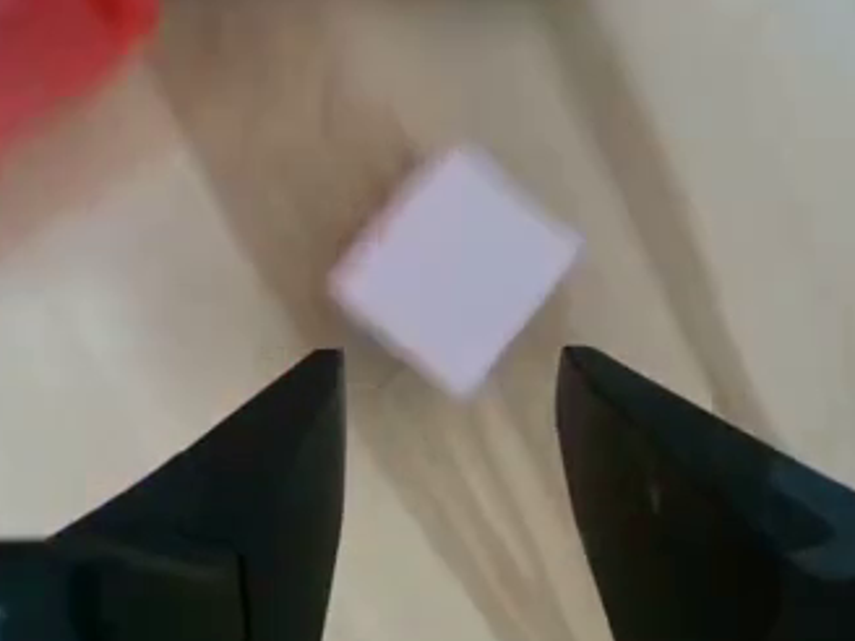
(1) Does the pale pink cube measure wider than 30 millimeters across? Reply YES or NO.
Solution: YES.
